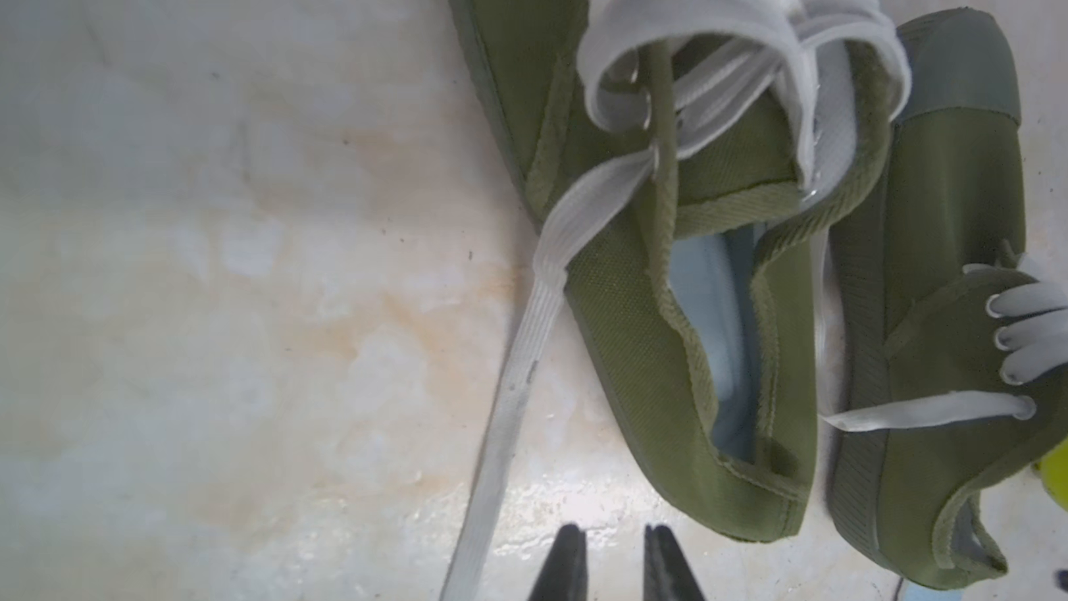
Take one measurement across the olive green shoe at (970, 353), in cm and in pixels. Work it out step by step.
True size ≈ 25.4 cm
Opposite edges: (970, 582), (972, 10)
Size in pixels = √((972 − 970)² + (582 − 10)²) = 572 px
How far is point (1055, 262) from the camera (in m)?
0.324
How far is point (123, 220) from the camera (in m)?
0.111
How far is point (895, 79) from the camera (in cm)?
9.7
